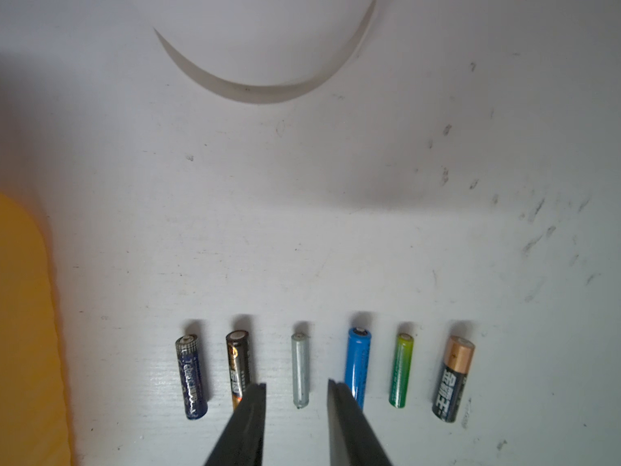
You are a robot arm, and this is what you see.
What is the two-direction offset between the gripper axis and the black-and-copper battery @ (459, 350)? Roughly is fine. Go 100 mm to the right and 41 mm down.
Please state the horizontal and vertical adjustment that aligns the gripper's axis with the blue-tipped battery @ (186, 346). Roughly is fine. To center the blue-tipped battery @ (186, 346) on the tool axis, the gripper moves 65 mm to the left and 37 mm down.
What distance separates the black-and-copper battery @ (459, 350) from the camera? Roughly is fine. I'd say 165 mm.
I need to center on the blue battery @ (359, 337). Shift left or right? Should be right.
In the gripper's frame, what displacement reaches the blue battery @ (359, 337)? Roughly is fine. Measured from the fingertips in the end effector's frame, the blue battery @ (359, 337) lies 39 mm to the right, 33 mm down and 61 mm forward.
